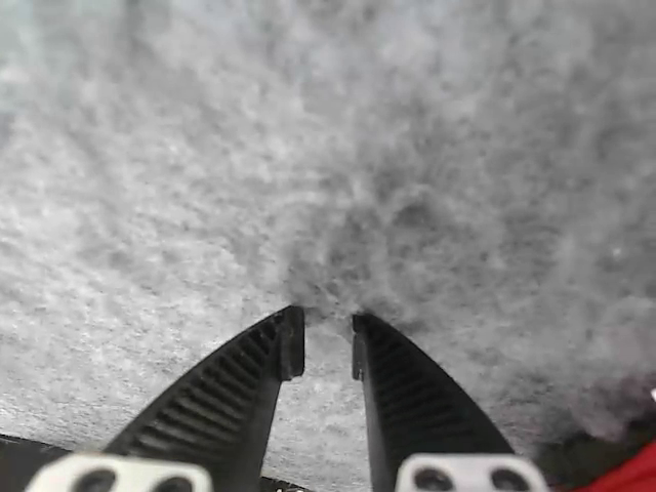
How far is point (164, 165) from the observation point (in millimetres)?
82

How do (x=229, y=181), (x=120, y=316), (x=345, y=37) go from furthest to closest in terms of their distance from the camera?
(x=120, y=316), (x=229, y=181), (x=345, y=37)

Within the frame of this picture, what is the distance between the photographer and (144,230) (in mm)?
97

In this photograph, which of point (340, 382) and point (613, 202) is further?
point (340, 382)

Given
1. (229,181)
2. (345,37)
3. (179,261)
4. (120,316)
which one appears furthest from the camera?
(120,316)

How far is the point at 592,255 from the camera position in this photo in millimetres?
84

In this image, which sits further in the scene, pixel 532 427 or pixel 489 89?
pixel 532 427

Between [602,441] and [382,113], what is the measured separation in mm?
130

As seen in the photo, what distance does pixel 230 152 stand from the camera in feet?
0.26

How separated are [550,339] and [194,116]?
90 mm

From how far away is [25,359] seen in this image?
0.522 ft

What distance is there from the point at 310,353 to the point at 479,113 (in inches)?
3.34

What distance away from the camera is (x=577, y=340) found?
0.10 meters

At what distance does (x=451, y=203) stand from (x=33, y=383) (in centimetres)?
17.4

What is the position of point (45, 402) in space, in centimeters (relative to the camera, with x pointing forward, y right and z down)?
(19.0, -12.0, 6.4)

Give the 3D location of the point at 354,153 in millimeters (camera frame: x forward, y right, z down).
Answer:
(74, 3, -15)

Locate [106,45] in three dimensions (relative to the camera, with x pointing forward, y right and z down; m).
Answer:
(0.066, -0.033, -0.029)

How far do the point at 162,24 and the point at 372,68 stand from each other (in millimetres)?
29

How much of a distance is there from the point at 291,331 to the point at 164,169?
4.7cm

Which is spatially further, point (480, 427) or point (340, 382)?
point (340, 382)

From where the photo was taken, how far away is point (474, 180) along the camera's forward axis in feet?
0.25

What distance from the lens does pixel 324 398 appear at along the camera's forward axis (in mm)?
148

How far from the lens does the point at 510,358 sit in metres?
0.12
